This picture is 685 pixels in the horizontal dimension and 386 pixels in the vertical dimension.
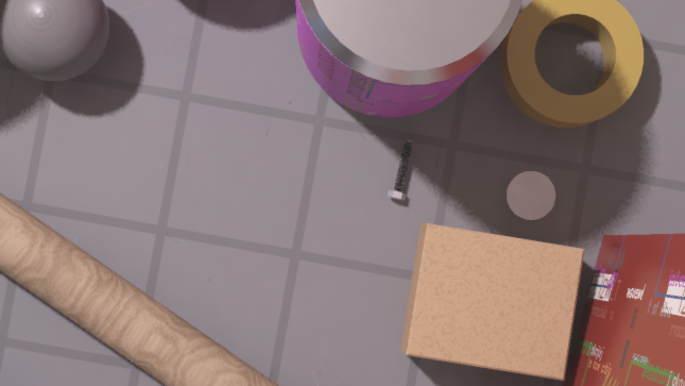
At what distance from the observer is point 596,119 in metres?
0.479

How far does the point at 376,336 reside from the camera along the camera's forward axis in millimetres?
492

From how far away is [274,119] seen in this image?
494 mm

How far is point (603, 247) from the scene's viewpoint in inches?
19.27

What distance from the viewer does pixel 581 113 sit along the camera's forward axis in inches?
18.85

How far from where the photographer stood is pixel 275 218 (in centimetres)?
49.3

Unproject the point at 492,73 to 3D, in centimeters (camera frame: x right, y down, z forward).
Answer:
(6.1, -4.8, 49.8)

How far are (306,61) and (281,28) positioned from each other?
26 millimetres

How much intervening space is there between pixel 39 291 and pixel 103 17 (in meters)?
0.107

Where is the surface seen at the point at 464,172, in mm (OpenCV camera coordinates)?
(49, -8, 496)

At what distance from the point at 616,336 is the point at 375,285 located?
0.103 metres

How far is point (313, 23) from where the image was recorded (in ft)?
1.274

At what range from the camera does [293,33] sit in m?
0.496
